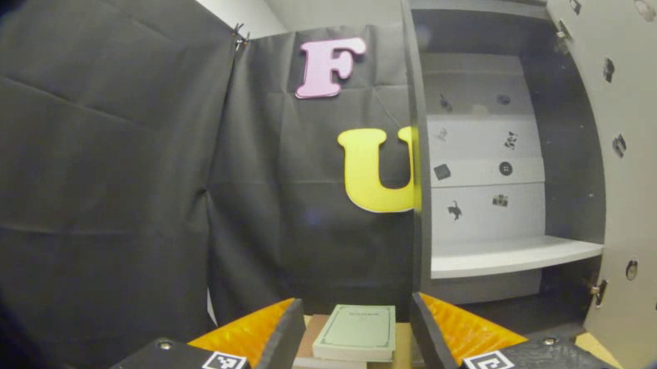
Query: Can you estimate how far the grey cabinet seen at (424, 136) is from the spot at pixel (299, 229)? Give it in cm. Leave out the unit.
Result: 64.1
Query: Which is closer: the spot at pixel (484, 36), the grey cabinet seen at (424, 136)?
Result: grey cabinet seen at (424, 136)
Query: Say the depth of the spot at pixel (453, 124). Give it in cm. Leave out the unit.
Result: 68.2
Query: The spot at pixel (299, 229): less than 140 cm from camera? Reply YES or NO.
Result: YES
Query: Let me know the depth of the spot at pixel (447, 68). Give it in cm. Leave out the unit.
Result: 70.8
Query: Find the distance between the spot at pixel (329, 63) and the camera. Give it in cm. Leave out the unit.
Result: 105.2
